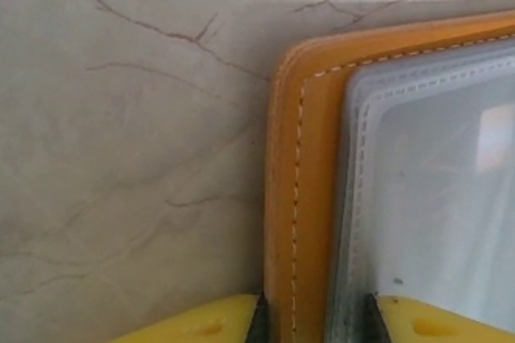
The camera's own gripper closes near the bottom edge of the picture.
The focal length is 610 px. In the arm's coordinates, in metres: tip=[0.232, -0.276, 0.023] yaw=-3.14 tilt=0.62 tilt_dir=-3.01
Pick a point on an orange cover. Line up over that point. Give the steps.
Orange cover: at (293, 159)
Going straight down, the gripper lands at: (319, 327)
Offset right in the picture ≈ -0.004 m
Offset up in the picture ≈ 0.029 m
Picture right, in the arm's axes = (cos(yaw), sin(yaw)) = (cos(-3.14), sin(-3.14)) = (-1.000, -0.002)
Picture up, in the arm's axes = (-sin(yaw), cos(yaw)) = (0.002, -1.000)
Move = offset right × picture right + offset up × picture up = -0.004 × (-1.000, -0.002) + 0.029 × (0.002, -1.000) = (0.004, -0.029) m
New position = tip + move = (0.232, -0.276) + (0.004, -0.029) = (0.236, -0.305) m
Length of the move = √(0.004² + (-0.029)²) = 0.029 m
Lined up before moving (within 0.02 m)? 0.029 ≥ 0.02, so no
